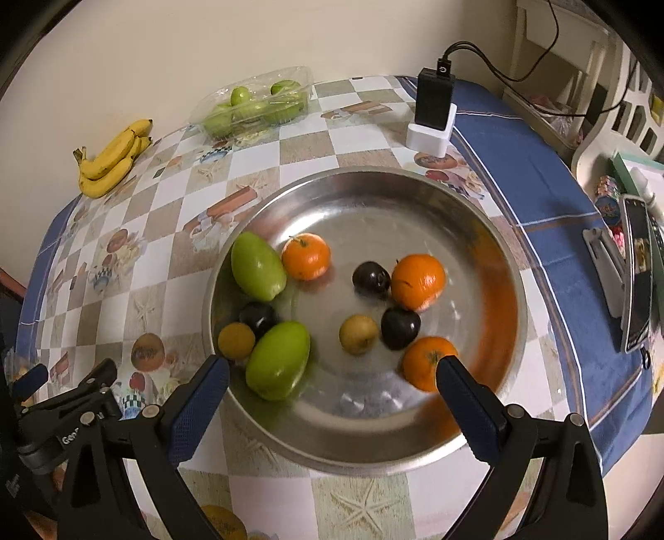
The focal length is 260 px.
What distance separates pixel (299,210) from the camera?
21.7cm

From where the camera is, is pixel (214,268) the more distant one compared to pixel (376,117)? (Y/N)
N

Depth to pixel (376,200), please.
21.7cm

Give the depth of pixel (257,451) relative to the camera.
15.3cm

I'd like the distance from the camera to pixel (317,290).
20.1cm

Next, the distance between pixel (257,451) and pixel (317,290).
13.5cm

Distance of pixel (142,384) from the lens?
18.3cm

